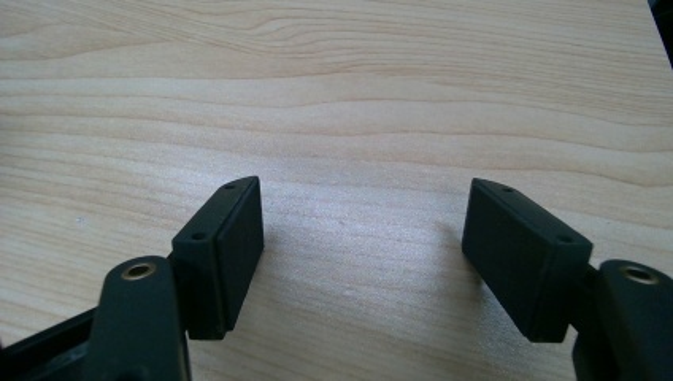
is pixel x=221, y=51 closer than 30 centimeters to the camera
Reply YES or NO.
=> YES.
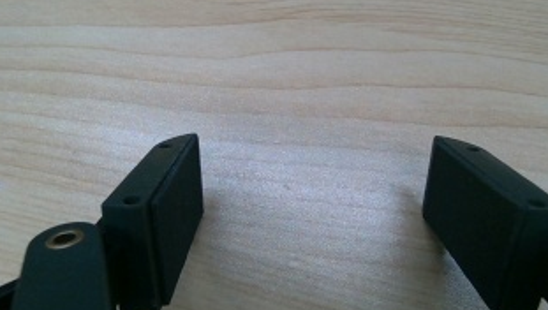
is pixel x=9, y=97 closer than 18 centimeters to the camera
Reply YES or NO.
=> YES.
